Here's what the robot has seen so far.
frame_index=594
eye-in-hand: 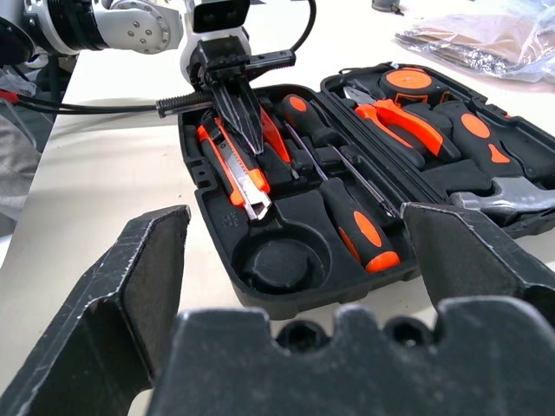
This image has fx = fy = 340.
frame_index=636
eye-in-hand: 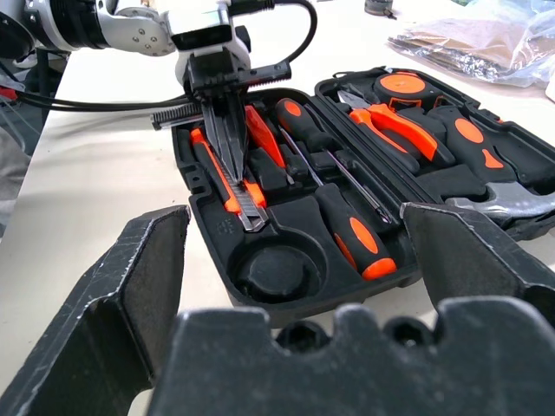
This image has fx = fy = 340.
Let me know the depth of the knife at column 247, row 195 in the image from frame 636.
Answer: about 24.2cm
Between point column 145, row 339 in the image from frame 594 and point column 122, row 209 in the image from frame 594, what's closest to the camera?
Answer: point column 145, row 339 in the image from frame 594
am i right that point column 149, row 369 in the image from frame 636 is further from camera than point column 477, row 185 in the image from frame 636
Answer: no
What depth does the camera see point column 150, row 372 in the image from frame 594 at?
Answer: about 6.5cm
